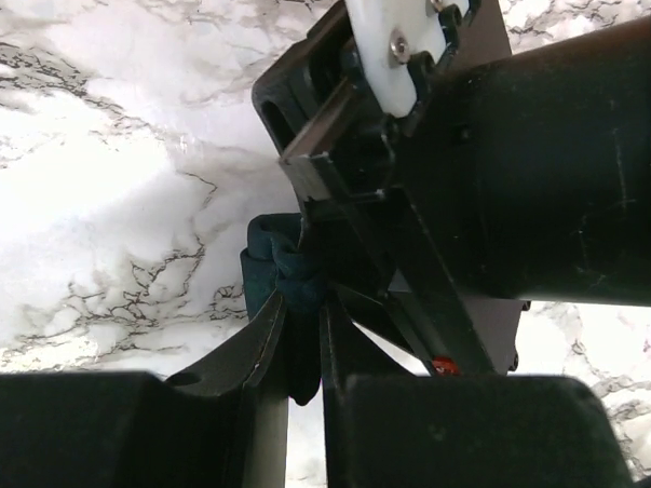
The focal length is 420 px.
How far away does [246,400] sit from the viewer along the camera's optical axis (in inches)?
2.61

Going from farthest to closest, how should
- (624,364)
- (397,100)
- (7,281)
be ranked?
(624,364) > (7,281) > (397,100)

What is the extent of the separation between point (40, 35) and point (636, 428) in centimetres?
42.8

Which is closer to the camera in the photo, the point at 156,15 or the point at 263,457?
the point at 263,457

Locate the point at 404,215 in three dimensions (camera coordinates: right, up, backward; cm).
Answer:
(1.3, 0.5, -7.2)

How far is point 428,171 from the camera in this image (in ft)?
0.24

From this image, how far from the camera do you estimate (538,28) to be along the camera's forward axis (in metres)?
0.23

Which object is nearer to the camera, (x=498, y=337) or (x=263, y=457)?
(x=263, y=457)

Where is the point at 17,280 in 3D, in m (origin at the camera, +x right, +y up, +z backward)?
(-0.120, -0.014, -0.163)

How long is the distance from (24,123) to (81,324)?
81 mm

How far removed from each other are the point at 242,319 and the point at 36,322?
8.2 centimetres

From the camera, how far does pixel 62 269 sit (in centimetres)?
16.7

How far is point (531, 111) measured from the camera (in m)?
0.08

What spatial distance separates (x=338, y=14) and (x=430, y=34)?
0.066 feet

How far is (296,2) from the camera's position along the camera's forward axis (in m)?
0.19

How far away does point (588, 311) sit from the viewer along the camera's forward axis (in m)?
0.28

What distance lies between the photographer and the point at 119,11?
16.3cm

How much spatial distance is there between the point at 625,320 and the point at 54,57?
35.9 cm

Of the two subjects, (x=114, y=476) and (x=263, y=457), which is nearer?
(x=114, y=476)

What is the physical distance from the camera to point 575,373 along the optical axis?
0.28 metres

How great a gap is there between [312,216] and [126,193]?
3.85 inches

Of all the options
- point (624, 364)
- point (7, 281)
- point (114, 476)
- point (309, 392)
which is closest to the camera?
point (114, 476)

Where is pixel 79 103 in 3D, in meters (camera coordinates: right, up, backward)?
(-0.095, 0.054, -0.162)
